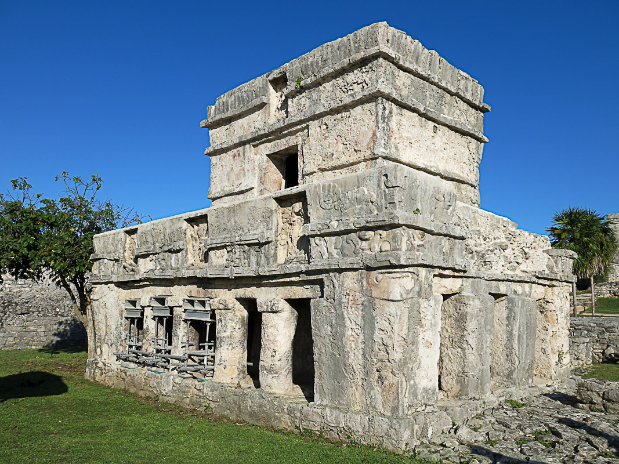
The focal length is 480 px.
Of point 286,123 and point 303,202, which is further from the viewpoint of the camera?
point 286,123

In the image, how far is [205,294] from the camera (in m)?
7.56

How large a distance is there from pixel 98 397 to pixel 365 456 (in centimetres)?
552

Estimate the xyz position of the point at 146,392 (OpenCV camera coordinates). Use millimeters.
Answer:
(-2787, 2753, 8172)

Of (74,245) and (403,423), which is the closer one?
(403,423)

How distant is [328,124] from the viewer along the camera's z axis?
778 centimetres

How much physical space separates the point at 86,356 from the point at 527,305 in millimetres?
11466

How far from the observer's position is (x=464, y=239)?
19.8ft

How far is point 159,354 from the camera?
816 centimetres

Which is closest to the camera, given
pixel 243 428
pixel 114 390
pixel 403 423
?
pixel 403 423

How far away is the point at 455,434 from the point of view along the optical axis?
16.7ft

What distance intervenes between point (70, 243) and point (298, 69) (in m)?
7.03

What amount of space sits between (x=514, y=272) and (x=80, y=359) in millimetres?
11200

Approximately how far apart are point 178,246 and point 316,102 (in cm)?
335

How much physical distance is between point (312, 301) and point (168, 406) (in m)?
3.34

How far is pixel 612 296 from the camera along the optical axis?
27.1 m

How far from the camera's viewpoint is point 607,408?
20.1ft

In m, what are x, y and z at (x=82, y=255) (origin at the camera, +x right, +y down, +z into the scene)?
(-5.45, 0.56, 11.45)

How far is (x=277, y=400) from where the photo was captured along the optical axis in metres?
5.91

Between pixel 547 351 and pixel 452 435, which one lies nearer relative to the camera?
pixel 452 435

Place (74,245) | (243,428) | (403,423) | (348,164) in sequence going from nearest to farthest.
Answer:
(403,423)
(243,428)
(348,164)
(74,245)

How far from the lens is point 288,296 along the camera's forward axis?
6.24 m

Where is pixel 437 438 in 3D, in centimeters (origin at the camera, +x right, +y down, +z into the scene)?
(134, 216, 500)
